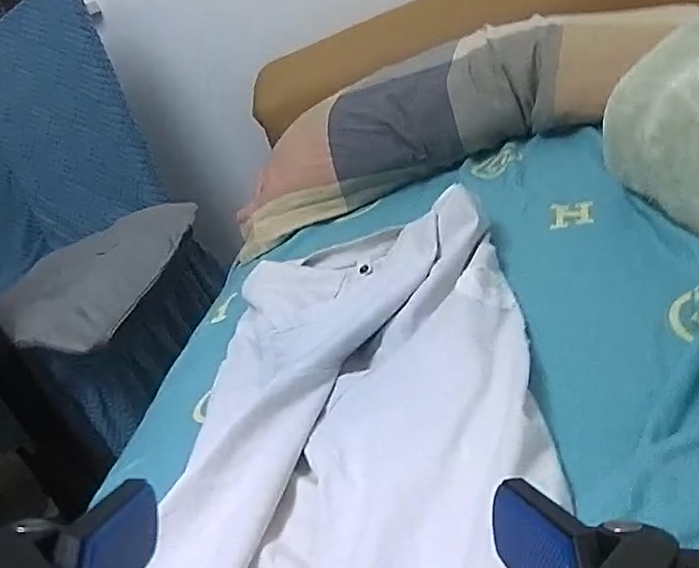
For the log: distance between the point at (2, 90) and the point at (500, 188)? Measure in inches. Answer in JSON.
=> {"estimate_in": 41.6}
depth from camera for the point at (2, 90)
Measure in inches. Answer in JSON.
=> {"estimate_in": 51.6}
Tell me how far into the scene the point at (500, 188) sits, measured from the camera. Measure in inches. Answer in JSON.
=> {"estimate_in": 30.3}
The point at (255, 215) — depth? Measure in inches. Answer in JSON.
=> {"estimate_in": 36.8}
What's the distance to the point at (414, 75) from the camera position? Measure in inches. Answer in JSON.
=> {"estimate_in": 36.2}
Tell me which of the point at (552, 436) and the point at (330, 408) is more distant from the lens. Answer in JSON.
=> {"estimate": "point at (330, 408)"}
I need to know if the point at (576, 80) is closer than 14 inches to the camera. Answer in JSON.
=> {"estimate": false}
